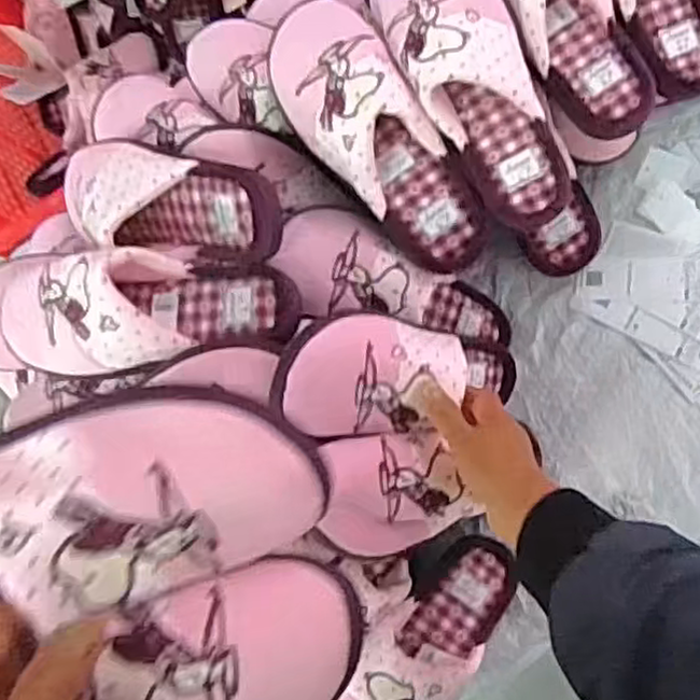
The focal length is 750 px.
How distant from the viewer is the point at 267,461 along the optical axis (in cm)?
37.3

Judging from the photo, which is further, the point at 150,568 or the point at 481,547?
the point at 481,547

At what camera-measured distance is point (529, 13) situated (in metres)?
0.587

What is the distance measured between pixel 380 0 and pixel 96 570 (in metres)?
0.472

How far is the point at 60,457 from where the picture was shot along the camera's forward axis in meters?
0.363

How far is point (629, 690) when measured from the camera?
0.361m

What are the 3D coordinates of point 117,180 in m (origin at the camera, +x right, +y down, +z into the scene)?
(-0.181, -0.137, 0.654)

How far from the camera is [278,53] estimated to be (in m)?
0.620

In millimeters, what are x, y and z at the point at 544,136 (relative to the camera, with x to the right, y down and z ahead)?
(161, -175, 597)

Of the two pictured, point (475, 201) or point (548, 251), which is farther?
point (548, 251)

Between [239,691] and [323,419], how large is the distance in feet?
0.779

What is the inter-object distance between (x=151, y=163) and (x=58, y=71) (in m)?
0.692

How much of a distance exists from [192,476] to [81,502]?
0.046 m

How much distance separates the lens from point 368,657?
610 mm

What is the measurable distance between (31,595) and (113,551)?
0.035 meters

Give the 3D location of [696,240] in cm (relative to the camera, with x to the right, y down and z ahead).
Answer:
(33.7, -10.7, 67.9)

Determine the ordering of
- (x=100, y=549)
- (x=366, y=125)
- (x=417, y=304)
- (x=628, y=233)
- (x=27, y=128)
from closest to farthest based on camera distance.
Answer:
(x=100, y=549), (x=366, y=125), (x=417, y=304), (x=628, y=233), (x=27, y=128)

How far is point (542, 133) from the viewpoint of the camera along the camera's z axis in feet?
1.960

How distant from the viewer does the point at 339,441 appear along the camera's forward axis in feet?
1.963

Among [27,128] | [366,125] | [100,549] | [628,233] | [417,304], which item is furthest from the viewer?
[27,128]

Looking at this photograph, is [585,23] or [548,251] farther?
[548,251]

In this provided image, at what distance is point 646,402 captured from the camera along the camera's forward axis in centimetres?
67.1

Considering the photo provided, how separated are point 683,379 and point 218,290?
424mm
